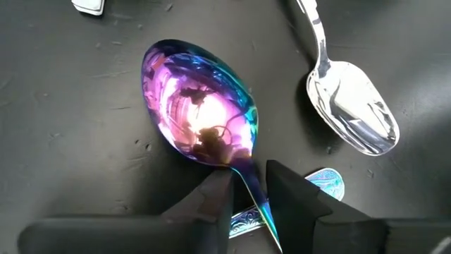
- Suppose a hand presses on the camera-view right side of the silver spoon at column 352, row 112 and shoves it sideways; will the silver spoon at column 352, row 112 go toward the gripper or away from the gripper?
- toward the gripper
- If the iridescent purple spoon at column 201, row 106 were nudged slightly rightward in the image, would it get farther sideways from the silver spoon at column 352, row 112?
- no
